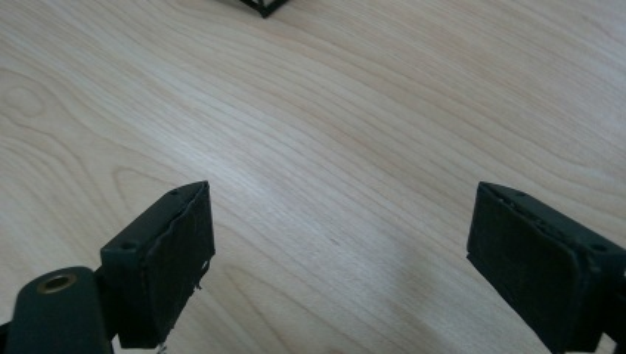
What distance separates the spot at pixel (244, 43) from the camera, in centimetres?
Depth: 17.1 centimetres.
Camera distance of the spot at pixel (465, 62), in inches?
Maybe 6.6 inches.
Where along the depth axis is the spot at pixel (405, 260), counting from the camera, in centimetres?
About 12.5 centimetres from the camera.
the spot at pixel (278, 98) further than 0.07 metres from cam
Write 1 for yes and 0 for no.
1
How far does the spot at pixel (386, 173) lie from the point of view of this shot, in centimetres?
Depth: 14.0 centimetres.
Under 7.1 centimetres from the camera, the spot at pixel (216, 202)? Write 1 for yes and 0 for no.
0
